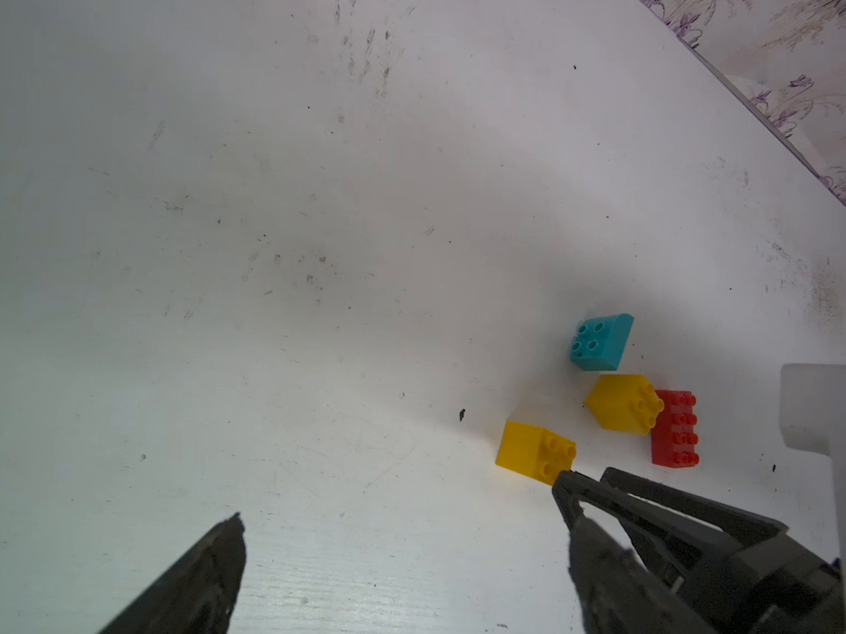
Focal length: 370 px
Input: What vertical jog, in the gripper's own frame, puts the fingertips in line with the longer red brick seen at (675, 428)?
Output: Down by 13.9 cm.
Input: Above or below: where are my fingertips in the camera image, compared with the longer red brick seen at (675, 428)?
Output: Below.
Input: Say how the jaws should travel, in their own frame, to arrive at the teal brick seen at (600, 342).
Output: Right by 15.5 cm, down by 5.7 cm, forward by 20.0 cm.
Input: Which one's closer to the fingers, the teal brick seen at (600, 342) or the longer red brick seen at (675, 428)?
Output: The teal brick.
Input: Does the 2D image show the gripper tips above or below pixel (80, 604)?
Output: Above.
